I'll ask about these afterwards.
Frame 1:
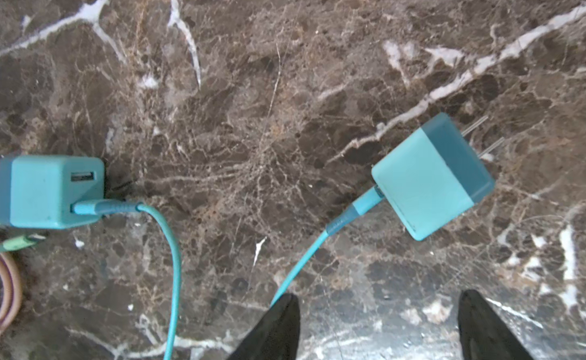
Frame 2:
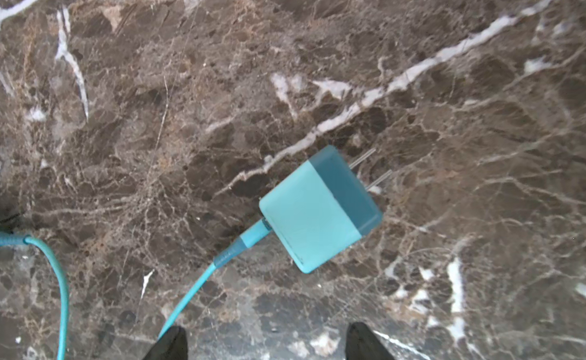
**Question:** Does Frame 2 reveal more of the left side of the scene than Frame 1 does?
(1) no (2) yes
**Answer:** 1

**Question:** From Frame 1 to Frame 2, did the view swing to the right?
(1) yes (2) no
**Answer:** 1

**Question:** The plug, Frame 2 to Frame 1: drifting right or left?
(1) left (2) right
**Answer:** 2

